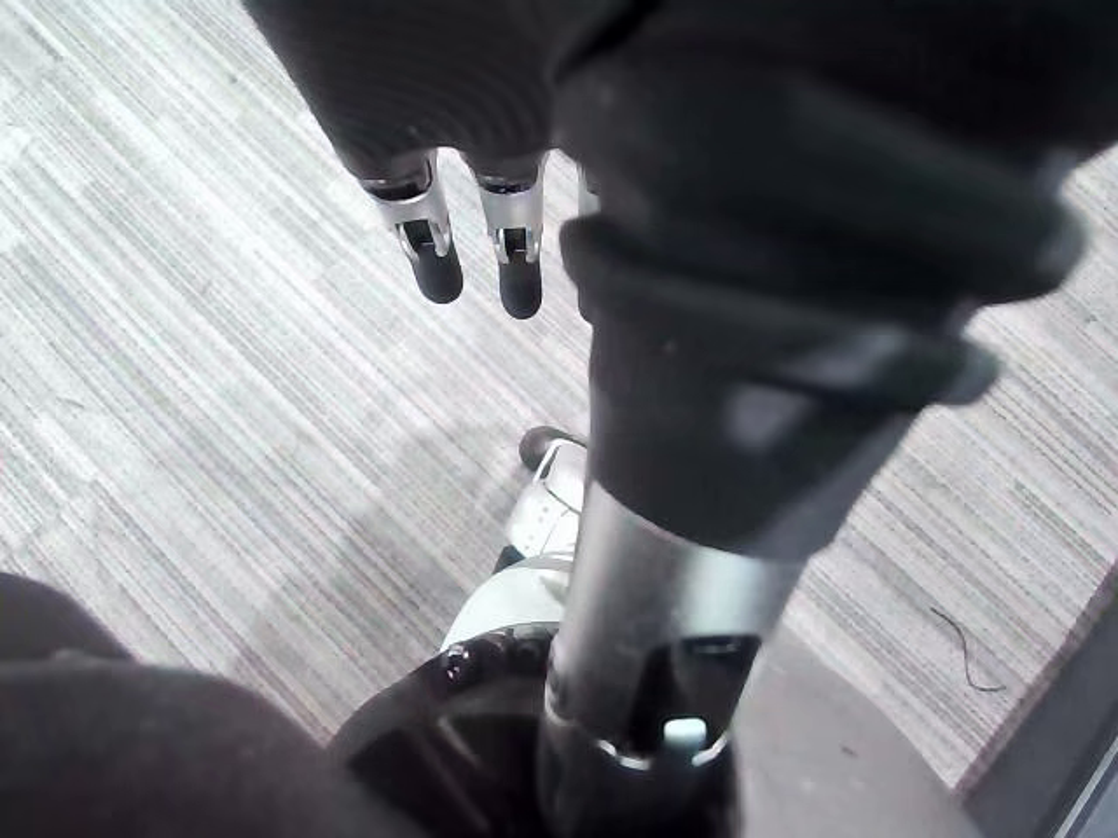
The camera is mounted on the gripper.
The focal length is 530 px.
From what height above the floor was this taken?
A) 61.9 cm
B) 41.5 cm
A)
